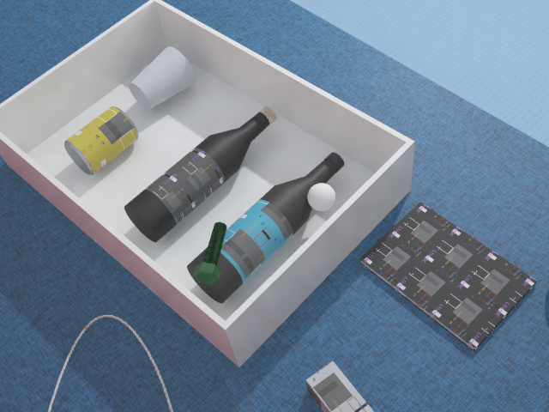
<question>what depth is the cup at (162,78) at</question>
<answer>Maybe 122.2 cm.</answer>
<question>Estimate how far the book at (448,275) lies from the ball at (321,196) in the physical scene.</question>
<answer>I get 21.8 cm.</answer>
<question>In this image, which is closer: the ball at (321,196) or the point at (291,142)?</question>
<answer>the ball at (321,196)</answer>
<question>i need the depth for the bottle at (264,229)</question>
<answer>Approximately 99.7 cm.</answer>
